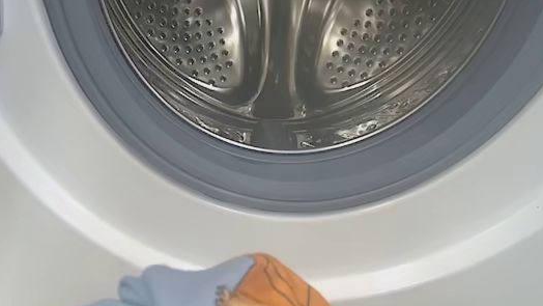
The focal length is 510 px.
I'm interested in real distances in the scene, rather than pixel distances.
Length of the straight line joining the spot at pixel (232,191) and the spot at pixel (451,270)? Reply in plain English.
approx 17.4 cm
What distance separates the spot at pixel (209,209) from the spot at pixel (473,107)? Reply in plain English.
About 19.0 cm.
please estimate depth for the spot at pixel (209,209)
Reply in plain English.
Around 38.7 cm.
